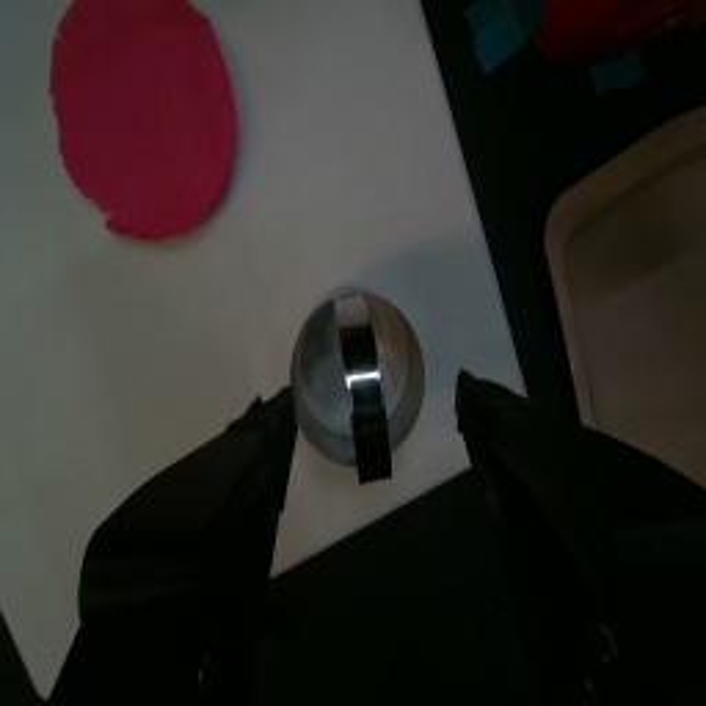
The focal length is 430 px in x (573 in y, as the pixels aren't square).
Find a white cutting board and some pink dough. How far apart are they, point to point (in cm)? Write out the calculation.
White cutting board: at (119, 359), depth: about 20.4 cm
Pink dough: at (144, 95), depth: about 19.0 cm
Offset in the image plane: about 9.0 cm
Depth offset = 20.4 - 19.0 = 1.4 cm
Total distance = sqrt(offset in the image plane^2 + depth offset^2) = sqrt(9.0^2 + 1.4^2) = 9.1 cm
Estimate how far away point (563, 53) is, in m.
0.201
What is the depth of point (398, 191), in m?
0.207
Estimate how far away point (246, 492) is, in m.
0.096
